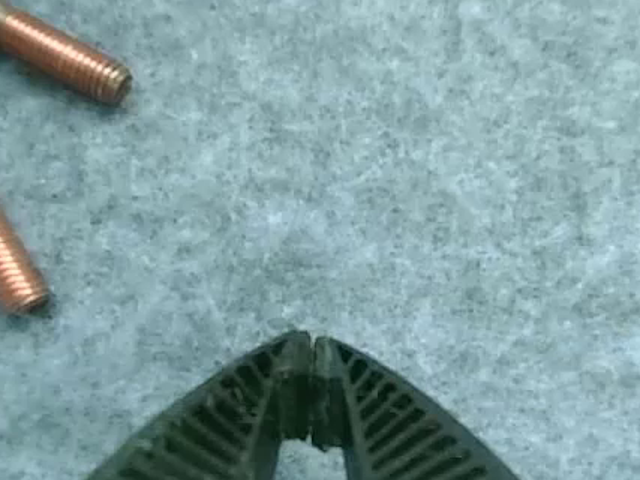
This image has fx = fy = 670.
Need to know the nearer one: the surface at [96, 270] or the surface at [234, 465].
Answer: the surface at [234, 465]
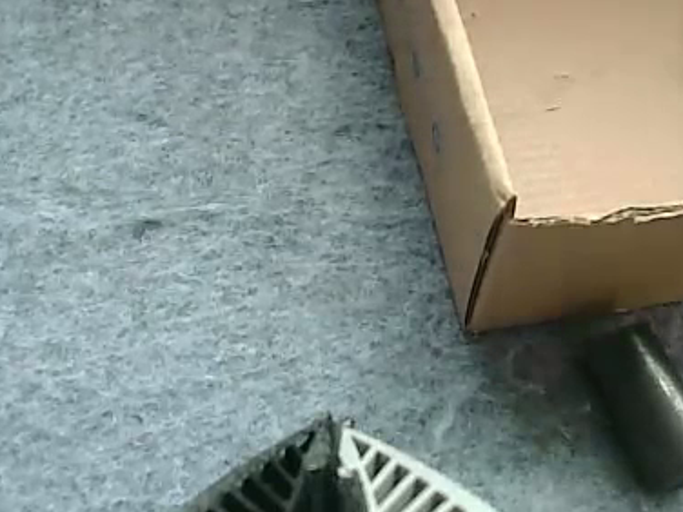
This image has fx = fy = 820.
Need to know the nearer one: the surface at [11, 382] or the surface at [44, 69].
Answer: the surface at [11, 382]
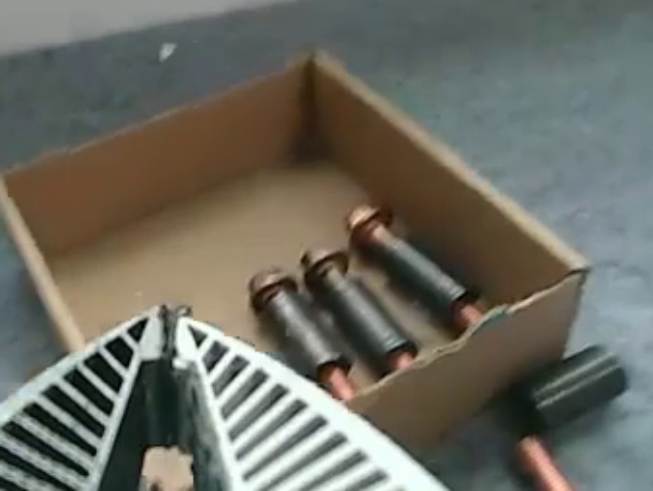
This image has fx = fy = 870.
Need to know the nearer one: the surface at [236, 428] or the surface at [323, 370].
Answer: the surface at [236, 428]
